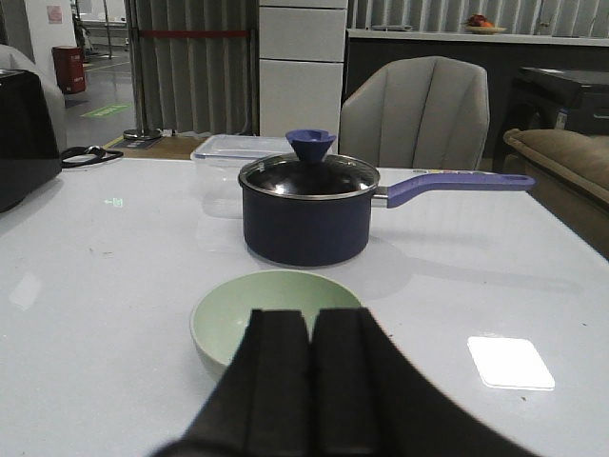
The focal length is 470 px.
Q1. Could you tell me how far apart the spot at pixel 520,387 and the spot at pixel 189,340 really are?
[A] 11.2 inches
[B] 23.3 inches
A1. [A] 11.2 inches

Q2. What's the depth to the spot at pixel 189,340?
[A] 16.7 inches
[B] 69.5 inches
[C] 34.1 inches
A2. [A] 16.7 inches

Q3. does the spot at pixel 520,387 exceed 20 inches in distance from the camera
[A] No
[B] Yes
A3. [A] No

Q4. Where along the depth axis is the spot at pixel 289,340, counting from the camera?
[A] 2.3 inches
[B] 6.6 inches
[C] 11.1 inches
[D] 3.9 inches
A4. [D] 3.9 inches

